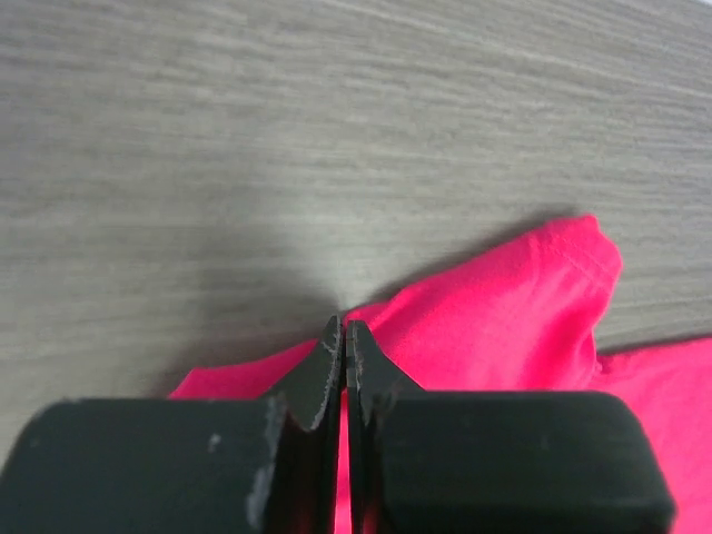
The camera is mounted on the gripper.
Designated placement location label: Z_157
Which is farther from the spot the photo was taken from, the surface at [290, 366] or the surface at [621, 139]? The surface at [621, 139]
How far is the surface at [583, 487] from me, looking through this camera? 1.2 inches
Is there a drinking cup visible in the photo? No, there is no cup.
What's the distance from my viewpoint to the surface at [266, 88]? 5.2 inches
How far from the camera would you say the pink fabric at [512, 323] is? 6.8 inches
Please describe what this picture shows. The picture shows a bright pink piece of fabric lying on a grey, wood-grained surface, with the dark jaws of a gripper at the bottom edge.
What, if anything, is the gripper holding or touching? The gripper's jaws appear closed over the pink fabric, but it is not clear whether they are gripping or touching it.
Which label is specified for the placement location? The specified placement label is Z_157.
